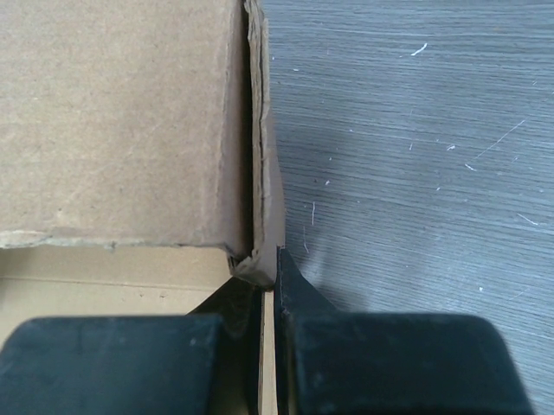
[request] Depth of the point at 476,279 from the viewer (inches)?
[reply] 8.7 in.
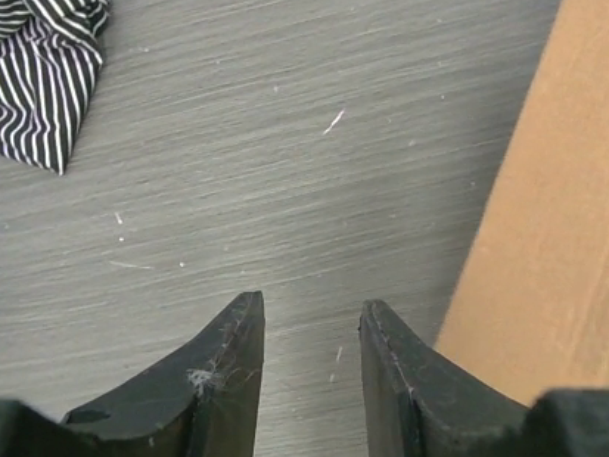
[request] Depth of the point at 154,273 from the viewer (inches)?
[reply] 17.6 in.
